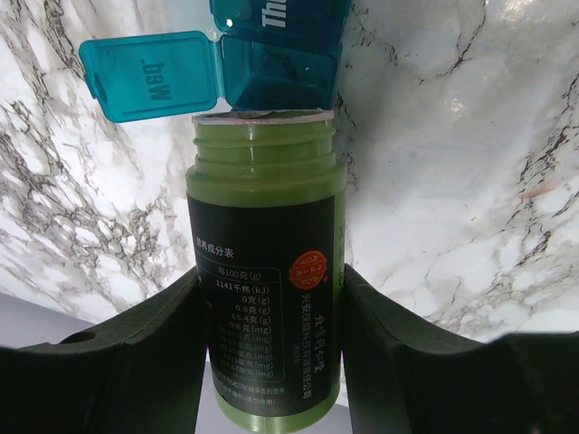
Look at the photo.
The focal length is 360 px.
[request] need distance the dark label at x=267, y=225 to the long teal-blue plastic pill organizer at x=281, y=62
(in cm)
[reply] Roughly 5.4cm in a straight line.
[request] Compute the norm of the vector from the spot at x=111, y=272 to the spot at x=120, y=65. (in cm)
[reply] Straight line: 29.5cm.
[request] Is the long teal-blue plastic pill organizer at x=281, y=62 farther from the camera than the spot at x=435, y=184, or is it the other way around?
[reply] That's the spot at x=435, y=184.
